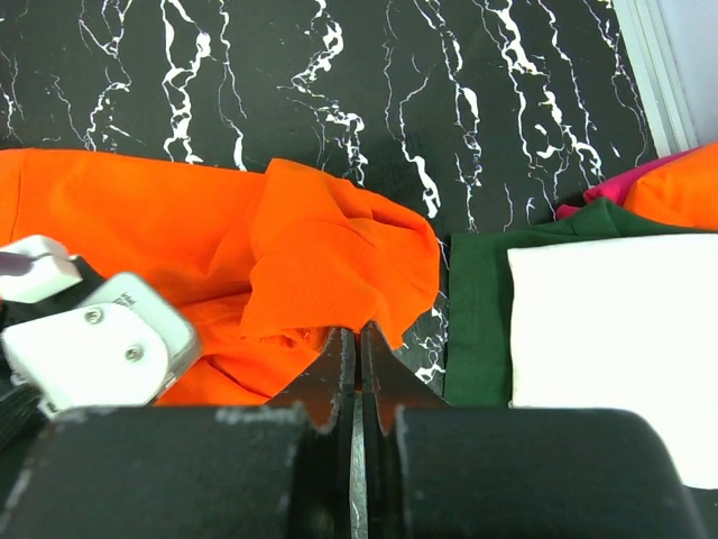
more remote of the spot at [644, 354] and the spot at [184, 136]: The spot at [184, 136].
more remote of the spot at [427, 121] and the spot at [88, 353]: The spot at [427, 121].
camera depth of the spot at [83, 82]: 34.7 centimetres.
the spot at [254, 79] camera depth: 35.7 centimetres.
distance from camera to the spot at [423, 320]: 35.8 centimetres.
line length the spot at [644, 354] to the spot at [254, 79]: 36.2 centimetres.
